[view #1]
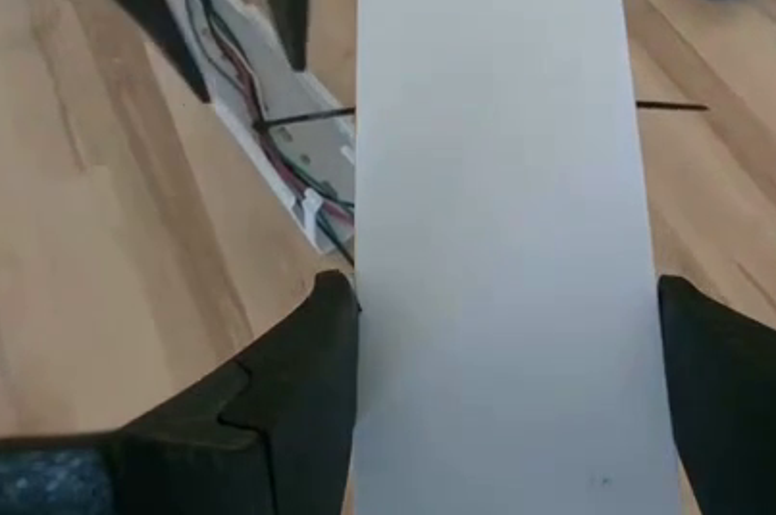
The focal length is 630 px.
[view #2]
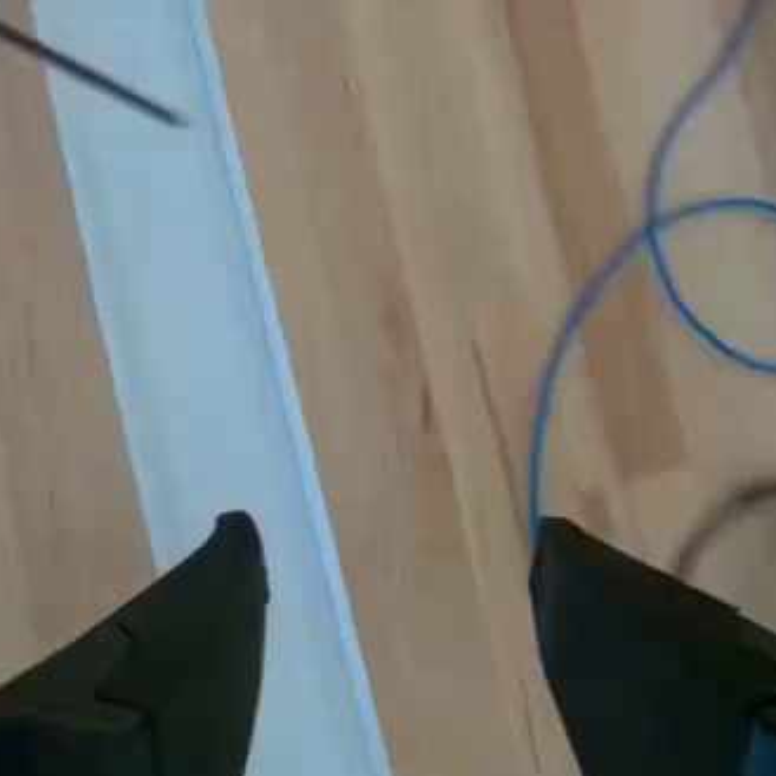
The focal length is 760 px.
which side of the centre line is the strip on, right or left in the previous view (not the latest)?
Right.
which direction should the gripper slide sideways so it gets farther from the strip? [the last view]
Right.
